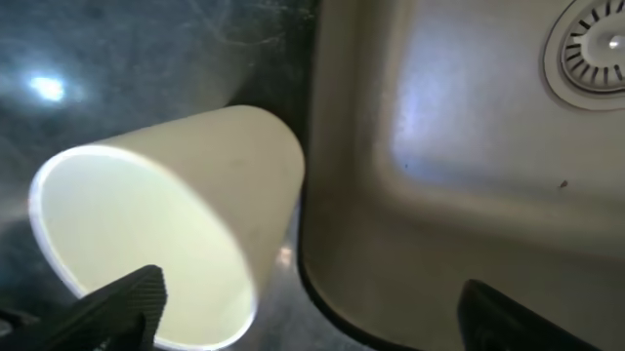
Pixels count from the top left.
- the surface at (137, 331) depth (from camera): 8.4 centimetres
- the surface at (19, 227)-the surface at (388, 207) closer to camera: the surface at (388, 207)
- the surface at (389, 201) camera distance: 19.1 centimetres
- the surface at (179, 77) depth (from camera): 17.9 centimetres
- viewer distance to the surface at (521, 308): 7.8 centimetres
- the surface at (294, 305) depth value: 24.4 centimetres
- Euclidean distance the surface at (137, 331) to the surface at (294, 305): 17.3 centimetres
